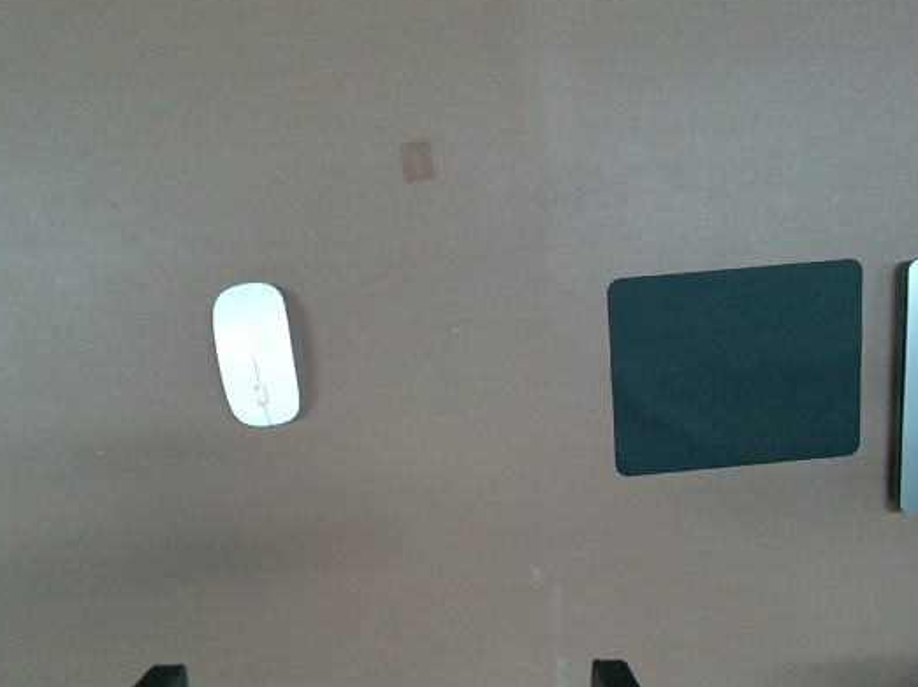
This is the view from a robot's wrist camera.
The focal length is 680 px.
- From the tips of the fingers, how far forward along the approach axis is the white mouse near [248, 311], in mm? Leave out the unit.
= 380
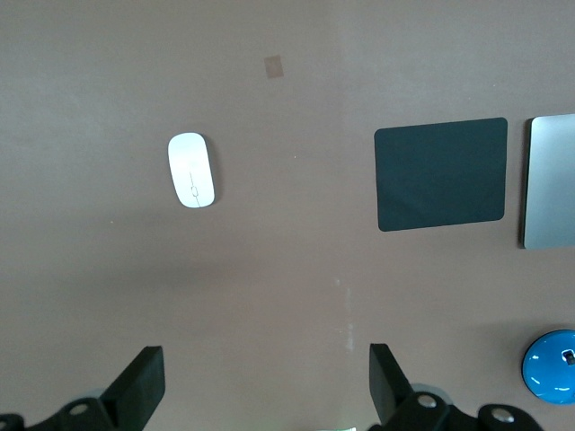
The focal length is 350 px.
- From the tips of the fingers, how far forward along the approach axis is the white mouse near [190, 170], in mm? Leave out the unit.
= 376
